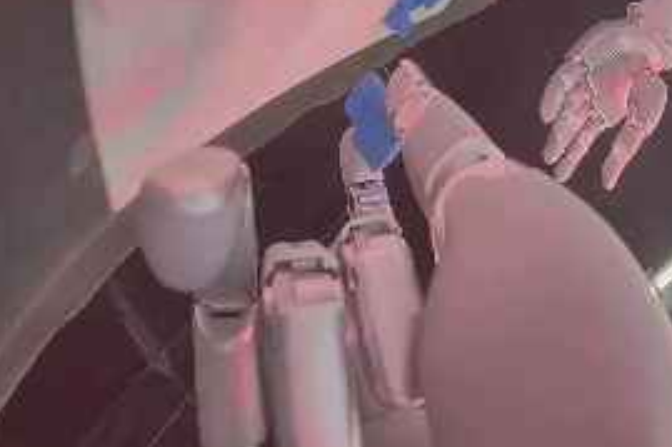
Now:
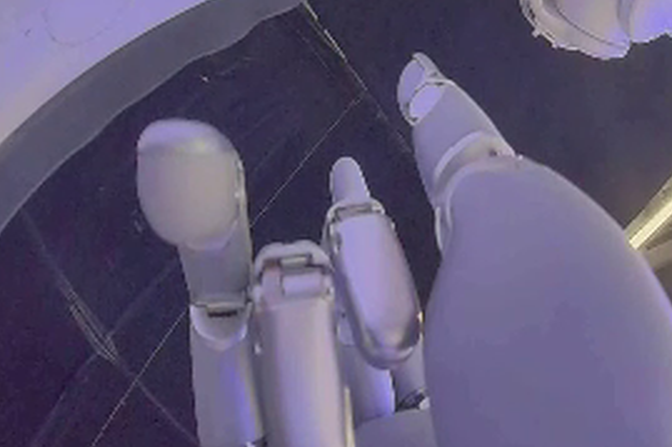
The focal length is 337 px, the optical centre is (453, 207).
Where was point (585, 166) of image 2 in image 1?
[624, 211]
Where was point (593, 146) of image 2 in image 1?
[632, 192]
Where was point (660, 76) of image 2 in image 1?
out of view
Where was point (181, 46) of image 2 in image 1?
[305, 98]
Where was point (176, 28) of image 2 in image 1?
[308, 84]
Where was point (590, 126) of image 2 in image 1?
[630, 173]
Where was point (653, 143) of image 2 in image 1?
out of view
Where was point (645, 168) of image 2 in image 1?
out of view
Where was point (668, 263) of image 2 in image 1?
out of view
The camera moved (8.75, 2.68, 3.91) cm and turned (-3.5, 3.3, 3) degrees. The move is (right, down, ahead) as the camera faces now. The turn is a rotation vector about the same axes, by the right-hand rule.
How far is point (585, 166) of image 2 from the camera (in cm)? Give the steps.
In image 1: (624, 211)
Lens distortion: too large to triangulate
Depth by eye ≈ 112.4 cm
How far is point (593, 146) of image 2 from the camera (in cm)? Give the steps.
In image 1: (632, 192)
Lens distortion: too large to triangulate
Depth by eye ≈ 110.0 cm
